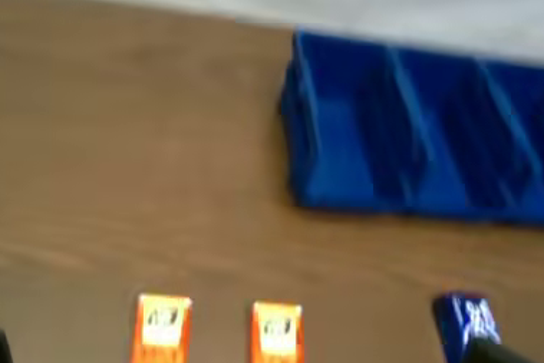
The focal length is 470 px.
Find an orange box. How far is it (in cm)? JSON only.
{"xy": [279, 362], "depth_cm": 33.1}
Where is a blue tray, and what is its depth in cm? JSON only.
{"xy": [422, 159], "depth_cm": 38.0}
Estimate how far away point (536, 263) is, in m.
0.434
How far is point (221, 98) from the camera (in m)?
0.488
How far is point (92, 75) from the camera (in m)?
0.474
